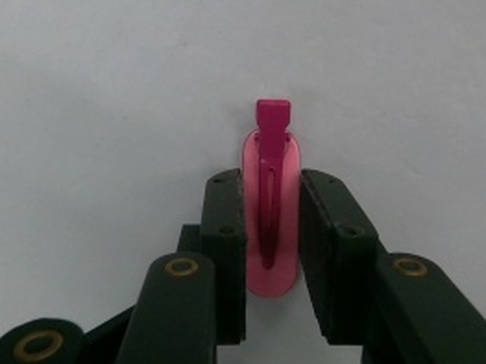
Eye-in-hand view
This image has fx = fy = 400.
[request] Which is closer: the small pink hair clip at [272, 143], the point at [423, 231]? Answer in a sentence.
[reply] Between the small pink hair clip at [272, 143] and the point at [423, 231], the one that comes first in depth is the small pink hair clip at [272, 143].
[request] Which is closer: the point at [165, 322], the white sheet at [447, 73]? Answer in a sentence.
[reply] Between the point at [165, 322] and the white sheet at [447, 73], the one that comes first in depth is the point at [165, 322].
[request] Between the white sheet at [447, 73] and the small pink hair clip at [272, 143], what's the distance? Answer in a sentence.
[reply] The distance of the white sheet at [447, 73] from the small pink hair clip at [272, 143] is about 5.5 centimetres.
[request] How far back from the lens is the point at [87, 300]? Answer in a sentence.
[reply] The camera's distance to the point at [87, 300] comes out to 11.3 centimetres.
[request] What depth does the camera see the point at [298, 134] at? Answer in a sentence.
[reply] The camera sees the point at [298, 134] at a depth of 10.5 centimetres.
